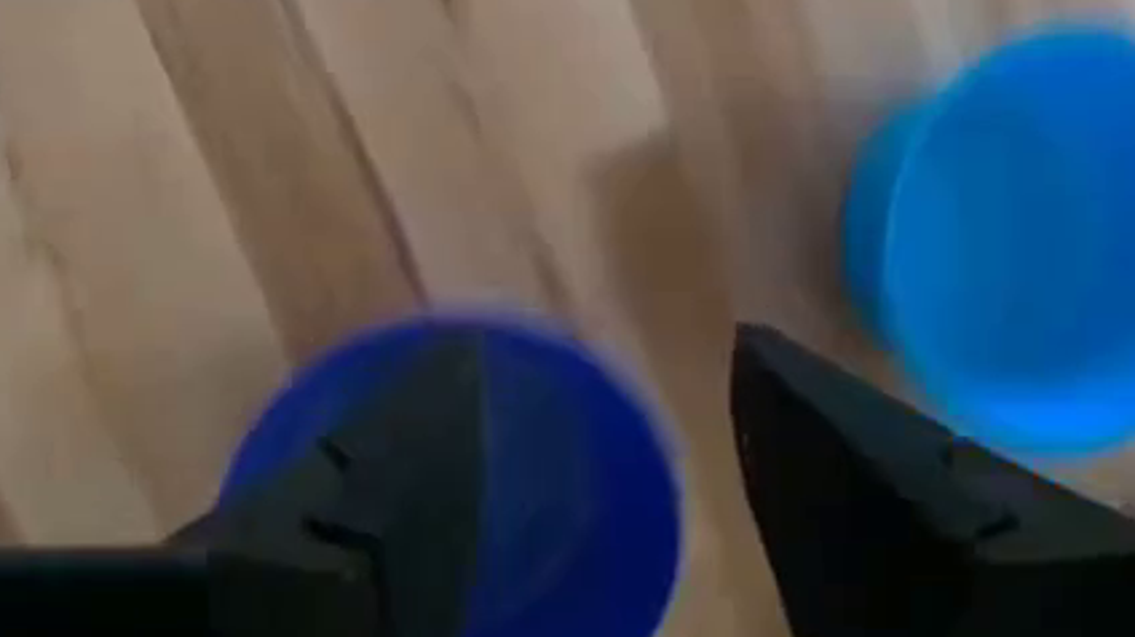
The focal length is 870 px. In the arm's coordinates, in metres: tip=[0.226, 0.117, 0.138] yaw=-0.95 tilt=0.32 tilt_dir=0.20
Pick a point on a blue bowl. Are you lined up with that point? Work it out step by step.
Blue bowl: pixel (1050, 210)
Going straight down, the gripper lands at: (505, 240)
Offset right in the picture ≈ 0.176 m
Offset up in the picture ≈ 0.008 m
Picture right, in the arm's axes = (cos(yaw), sin(yaw)) = (cos(-0.95), sin(-0.95)) = (0.582, -0.813)
Picture up, in the arm's axes = (-sin(yaw), cos(yaw)) = (0.813, 0.582)
Move = offset right × picture right + offset up × picture up = 0.176 × (0.582, -0.813) + 0.008 × (0.813, 0.582) = (0.109, -0.138) m
New position = tip + move = (0.226, 0.117) + (0.109, -0.138) = (0.335, -0.021) m
Length of the move = √(0.109² + (-0.138)²) = 0.176 m
Lined up (within 0.02 m)? 0.176 ≥ 0.02, so no
